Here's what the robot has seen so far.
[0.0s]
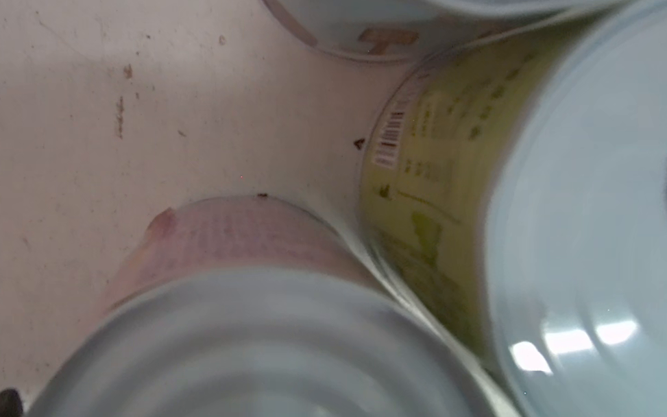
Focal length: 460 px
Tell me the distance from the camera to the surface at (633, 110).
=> approx. 74 millimeters
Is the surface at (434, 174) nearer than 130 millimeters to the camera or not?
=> yes
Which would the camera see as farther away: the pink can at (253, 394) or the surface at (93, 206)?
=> the surface at (93, 206)
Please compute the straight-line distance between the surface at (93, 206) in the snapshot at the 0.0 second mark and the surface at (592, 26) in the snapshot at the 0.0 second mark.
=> approx. 110 millimeters
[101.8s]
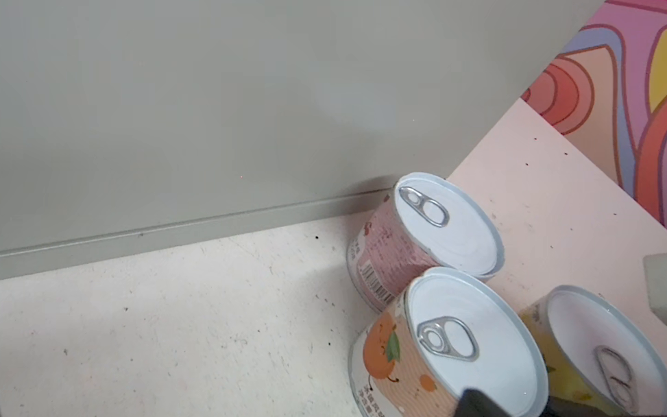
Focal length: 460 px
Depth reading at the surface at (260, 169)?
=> approx. 258 millimeters
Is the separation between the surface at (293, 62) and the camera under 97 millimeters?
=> no
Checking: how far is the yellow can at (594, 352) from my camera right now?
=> approx. 314 millimeters
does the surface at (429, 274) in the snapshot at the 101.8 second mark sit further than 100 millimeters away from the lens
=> yes
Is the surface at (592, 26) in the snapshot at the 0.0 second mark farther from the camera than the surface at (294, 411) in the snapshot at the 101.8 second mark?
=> no
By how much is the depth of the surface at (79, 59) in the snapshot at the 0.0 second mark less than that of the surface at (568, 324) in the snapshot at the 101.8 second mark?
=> 211 millimeters
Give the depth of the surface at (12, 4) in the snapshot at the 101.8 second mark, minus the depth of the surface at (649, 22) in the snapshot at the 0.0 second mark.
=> 43 millimeters
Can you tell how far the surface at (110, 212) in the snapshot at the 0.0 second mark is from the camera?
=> approx. 115 millimeters
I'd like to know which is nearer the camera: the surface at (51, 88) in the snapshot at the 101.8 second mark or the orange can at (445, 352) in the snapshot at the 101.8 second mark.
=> the surface at (51, 88) in the snapshot at the 101.8 second mark
